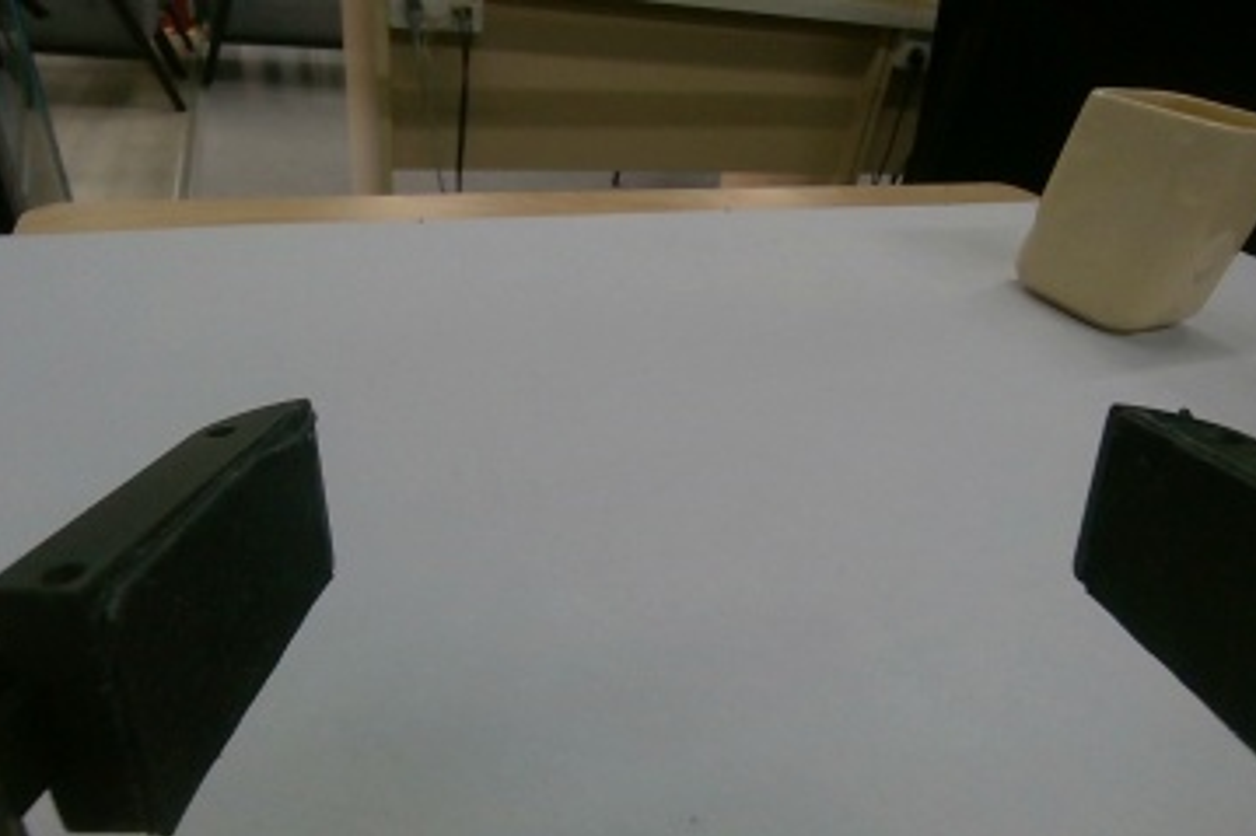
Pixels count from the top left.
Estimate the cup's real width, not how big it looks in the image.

10.2 cm

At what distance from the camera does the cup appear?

36.5 cm

